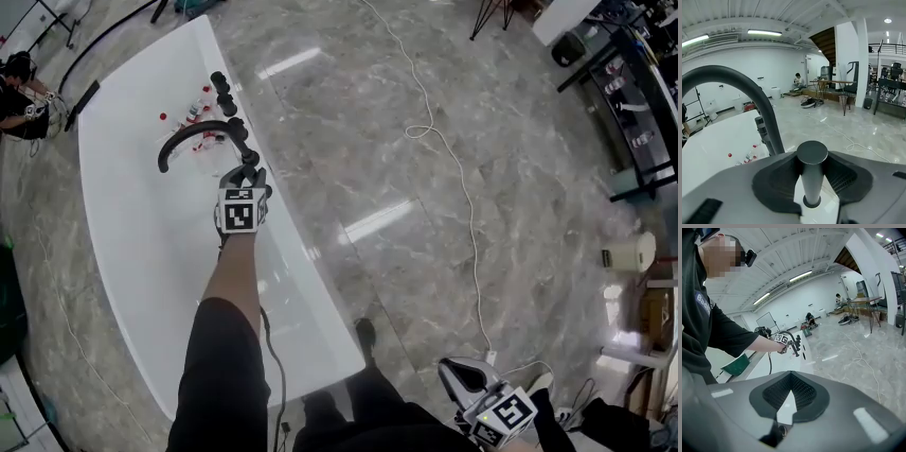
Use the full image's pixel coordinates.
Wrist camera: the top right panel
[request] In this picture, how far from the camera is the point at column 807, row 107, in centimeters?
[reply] approx. 238.9 centimeters
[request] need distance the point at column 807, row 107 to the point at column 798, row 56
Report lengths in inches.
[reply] approx. 154.3 inches
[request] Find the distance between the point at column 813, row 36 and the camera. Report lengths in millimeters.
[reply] approx. 2882 millimeters
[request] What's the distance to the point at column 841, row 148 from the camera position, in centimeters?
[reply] approx. 88.2 centimeters
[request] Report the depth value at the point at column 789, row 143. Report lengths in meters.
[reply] approx. 1.180 meters
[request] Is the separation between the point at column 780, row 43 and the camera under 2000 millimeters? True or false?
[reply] false
